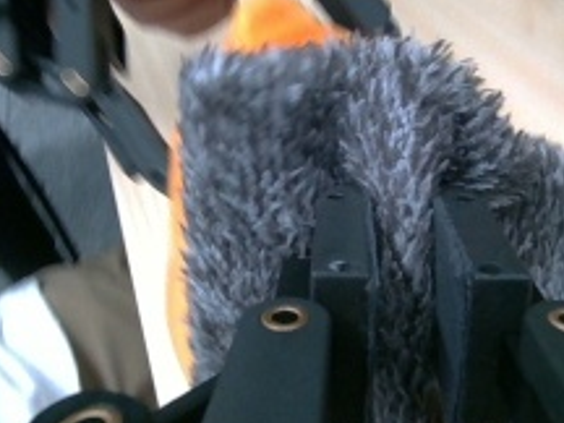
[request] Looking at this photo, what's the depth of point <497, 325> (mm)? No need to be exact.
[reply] around 72 mm
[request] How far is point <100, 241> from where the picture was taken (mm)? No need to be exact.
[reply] around 1279 mm
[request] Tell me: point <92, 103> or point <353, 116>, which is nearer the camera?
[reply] point <353, 116>
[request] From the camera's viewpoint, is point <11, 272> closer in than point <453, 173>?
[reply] no
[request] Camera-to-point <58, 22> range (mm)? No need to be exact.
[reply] around 168 mm
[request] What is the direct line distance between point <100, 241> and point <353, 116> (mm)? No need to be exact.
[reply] around 1252 mm
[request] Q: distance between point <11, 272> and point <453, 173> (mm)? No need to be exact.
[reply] around 539 mm
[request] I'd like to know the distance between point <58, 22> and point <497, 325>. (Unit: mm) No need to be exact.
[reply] around 150 mm
